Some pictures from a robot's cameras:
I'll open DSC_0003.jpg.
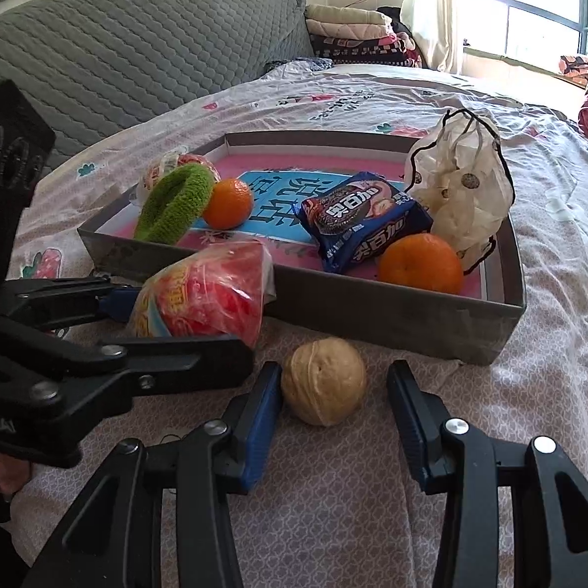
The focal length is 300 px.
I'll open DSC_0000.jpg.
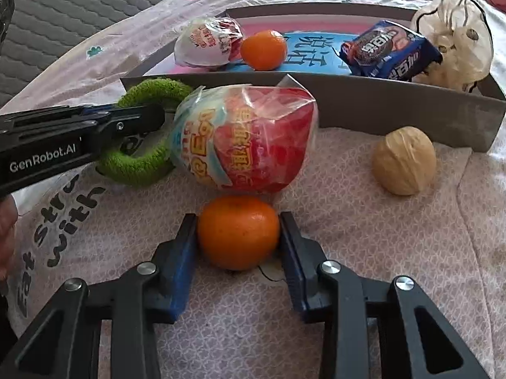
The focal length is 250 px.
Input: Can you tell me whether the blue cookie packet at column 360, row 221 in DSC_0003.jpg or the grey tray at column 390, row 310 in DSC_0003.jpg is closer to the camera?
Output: grey tray
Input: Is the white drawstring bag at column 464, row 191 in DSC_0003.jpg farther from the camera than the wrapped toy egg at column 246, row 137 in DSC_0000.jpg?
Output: Yes.
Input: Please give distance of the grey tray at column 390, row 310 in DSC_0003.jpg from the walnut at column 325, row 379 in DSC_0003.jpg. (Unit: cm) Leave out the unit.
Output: 4.0
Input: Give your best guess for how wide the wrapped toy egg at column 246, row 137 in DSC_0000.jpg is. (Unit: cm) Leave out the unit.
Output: 6.9
